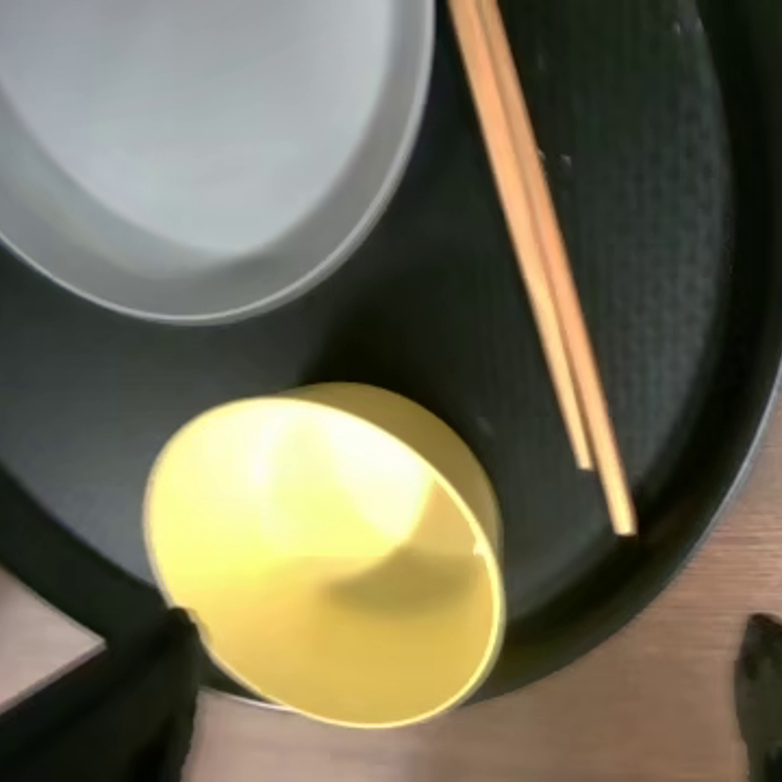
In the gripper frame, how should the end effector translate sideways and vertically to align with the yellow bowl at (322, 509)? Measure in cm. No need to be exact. Aligning the claw with the yellow bowl at (322, 509) in the gripper's own frame takes 5cm to the left and 8cm down.
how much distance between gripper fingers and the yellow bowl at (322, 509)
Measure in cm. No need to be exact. The gap from the gripper tips to the yellow bowl is around 17cm.
